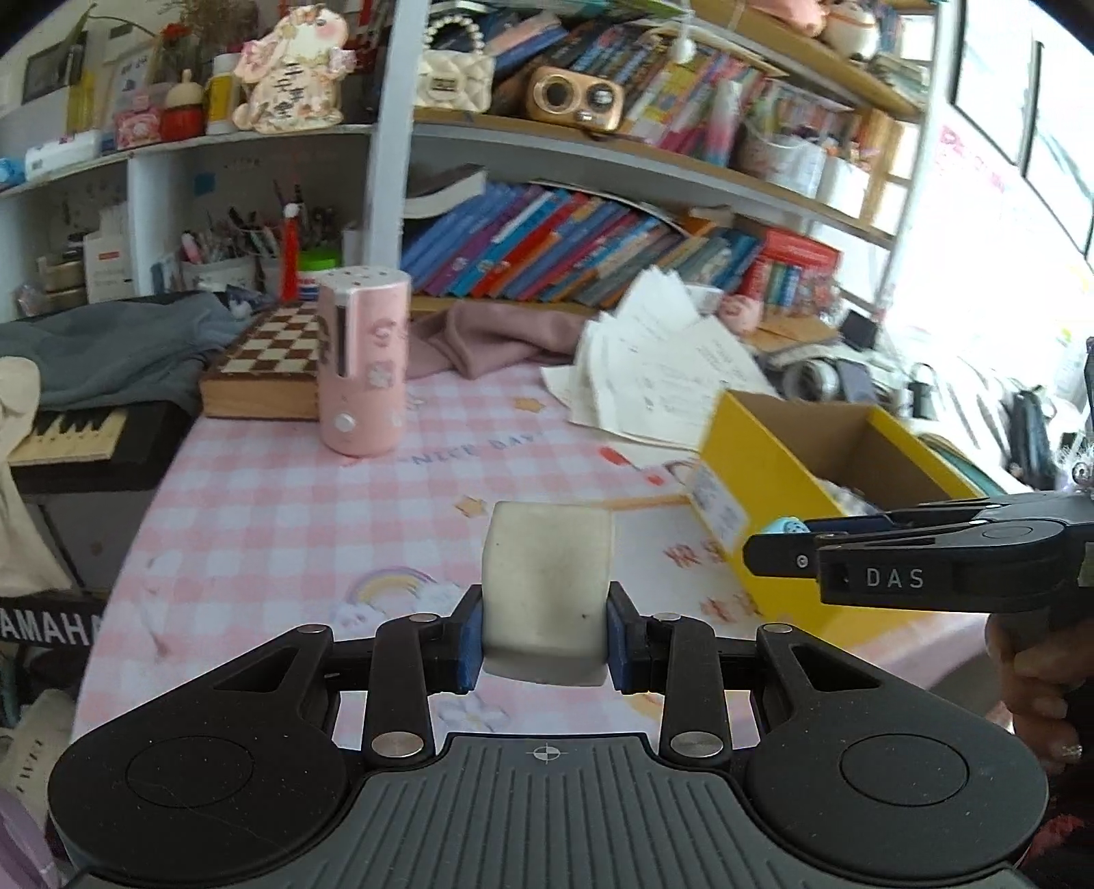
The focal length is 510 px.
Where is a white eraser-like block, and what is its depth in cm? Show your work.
Location: (548, 589)
Opposite edges: (482, 591), (607, 597)
Size in pixels = sqrt((607 - 482)^2 + (597 - 591)^2) = 125 px
Actual size ≈ 3.4 cm
Distance = focal length * actual size / size in pixels = 510 * 3.4 / 125 = 13.9 cm
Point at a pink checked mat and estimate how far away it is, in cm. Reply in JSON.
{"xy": [288, 507], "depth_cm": 38.7}
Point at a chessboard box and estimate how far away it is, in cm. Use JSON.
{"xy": [267, 363], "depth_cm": 48.5}
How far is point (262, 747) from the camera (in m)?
0.054
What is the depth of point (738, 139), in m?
0.712
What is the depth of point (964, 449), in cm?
59.9
